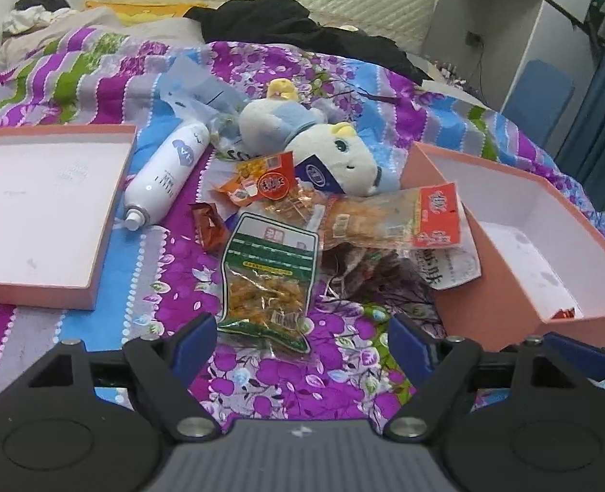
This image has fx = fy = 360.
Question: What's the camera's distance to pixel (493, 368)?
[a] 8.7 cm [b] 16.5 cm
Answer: a

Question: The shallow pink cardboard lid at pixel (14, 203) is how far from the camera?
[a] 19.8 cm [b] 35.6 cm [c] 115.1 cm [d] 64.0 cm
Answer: b

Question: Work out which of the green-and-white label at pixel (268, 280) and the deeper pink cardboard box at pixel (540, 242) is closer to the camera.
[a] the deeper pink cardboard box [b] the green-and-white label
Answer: b

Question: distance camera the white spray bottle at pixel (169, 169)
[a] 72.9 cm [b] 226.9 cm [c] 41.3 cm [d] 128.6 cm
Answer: c

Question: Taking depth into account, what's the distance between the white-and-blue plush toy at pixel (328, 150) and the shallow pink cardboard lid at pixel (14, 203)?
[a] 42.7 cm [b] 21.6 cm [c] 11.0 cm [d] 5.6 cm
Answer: a

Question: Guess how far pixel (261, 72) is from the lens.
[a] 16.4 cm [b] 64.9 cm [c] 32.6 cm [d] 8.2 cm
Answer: b

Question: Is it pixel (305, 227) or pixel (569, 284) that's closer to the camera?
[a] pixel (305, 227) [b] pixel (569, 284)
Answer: a

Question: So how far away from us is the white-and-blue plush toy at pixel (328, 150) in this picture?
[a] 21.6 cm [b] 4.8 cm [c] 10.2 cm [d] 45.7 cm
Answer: d

